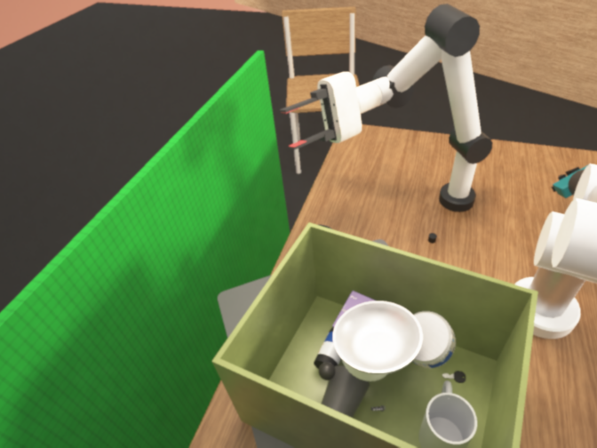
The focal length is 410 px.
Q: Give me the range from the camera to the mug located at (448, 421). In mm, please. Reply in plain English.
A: It's 686 mm away.
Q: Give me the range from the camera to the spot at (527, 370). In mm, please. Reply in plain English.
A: It's 523 mm away.
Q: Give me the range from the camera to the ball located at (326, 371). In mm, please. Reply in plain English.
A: It's 694 mm away.
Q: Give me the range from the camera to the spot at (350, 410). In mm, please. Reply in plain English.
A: It's 671 mm away.
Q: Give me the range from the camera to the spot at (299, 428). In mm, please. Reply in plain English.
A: It's 604 mm away.
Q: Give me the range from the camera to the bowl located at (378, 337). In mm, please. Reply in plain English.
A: It's 646 mm away.
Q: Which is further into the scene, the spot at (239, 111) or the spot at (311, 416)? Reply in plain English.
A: It's the spot at (239, 111).
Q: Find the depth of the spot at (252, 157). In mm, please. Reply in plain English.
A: It's 1412 mm away.
